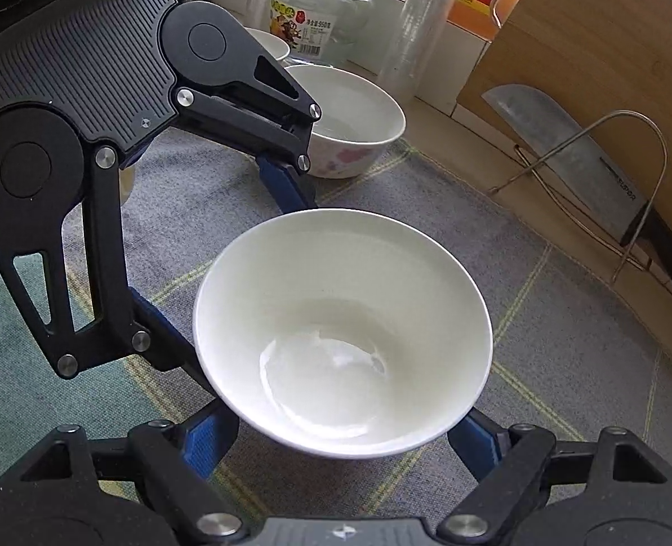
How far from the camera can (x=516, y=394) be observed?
0.774 ft

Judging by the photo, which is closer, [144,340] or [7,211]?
[7,211]

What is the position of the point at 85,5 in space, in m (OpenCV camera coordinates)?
(-0.089, -0.097, 0.107)

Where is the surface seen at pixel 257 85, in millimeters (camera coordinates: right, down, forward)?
(-33, -80, 165)

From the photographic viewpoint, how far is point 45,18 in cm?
9.8

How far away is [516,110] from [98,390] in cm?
38.1

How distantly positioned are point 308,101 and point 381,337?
4.46 inches

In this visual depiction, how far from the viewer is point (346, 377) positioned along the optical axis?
161 mm

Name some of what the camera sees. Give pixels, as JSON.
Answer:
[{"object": "glass jar", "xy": [319, 10]}]

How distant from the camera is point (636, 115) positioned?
25.9cm

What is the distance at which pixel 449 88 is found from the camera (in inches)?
17.90

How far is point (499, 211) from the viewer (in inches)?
14.09

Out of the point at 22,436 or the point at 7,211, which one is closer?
the point at 7,211

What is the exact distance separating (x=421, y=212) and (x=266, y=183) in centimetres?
17.4

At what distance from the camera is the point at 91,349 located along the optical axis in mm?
122

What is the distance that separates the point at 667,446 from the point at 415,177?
0.316 meters

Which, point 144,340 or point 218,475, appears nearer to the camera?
point 144,340

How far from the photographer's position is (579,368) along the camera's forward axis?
0.862 feet
